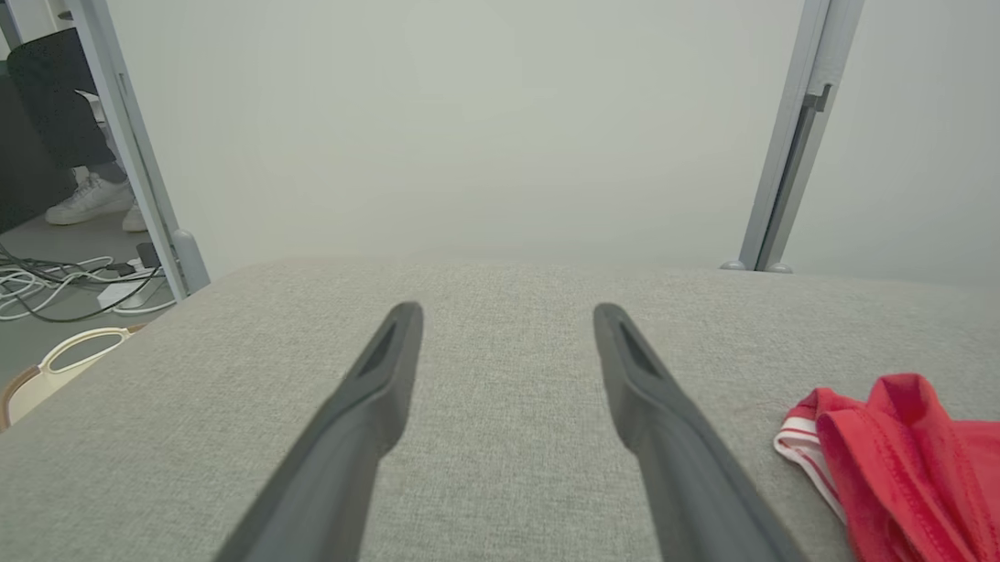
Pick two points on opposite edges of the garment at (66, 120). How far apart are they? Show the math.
Actual size ≈ 40.0 cm
Opposite edges: (38, 38), (82, 165)
Size in pixels = √((82 - 38)² + (165 - 38)²) = 134 px
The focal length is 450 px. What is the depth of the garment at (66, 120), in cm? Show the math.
Distance = focal length × actual size / size in pixels = 450 × 40.0 / 134 = 134.3 cm
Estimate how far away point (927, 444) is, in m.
0.171
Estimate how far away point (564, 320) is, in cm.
33.2
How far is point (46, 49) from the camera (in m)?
1.300
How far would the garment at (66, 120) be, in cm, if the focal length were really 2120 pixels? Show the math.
Distance = focal length × actual size / size in pixels = 2120 × 40.0 / 134 = 632.8 cm
